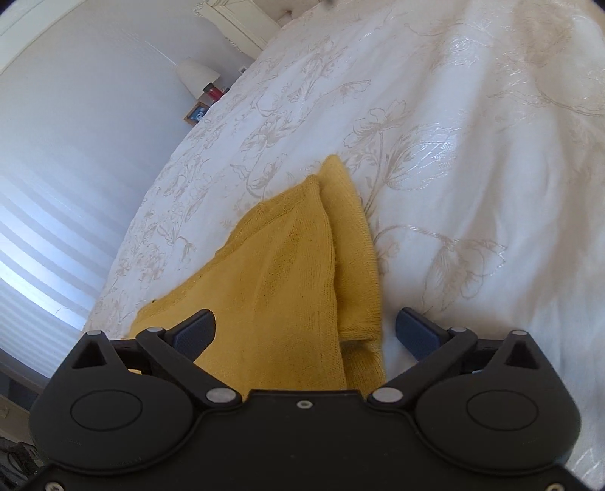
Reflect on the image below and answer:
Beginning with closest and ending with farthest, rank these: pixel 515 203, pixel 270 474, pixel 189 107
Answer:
pixel 270 474 → pixel 515 203 → pixel 189 107

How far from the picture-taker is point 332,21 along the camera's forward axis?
0.49m

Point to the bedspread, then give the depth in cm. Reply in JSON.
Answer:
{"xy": [434, 143], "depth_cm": 16.1}

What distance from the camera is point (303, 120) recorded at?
0.998 ft

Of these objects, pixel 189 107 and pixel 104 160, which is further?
pixel 189 107

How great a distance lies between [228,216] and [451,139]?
0.24 metres

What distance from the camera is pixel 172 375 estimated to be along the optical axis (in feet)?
0.20

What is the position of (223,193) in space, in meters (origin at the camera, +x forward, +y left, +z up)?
(0.348, 0.106, 0.068)

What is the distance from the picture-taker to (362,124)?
0.23 metres

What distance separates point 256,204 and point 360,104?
145 millimetres

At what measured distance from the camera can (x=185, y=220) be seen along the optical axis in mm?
399

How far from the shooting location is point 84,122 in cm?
109.3

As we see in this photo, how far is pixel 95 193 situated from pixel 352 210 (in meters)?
1.55

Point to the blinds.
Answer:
[45, 264]

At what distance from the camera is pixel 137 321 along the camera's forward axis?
0.36m

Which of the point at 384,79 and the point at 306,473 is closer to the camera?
the point at 306,473

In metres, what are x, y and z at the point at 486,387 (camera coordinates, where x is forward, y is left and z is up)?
(0.052, -0.044, -0.035)

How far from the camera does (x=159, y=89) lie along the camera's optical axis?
1.38 metres

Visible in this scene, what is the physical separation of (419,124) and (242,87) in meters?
0.77
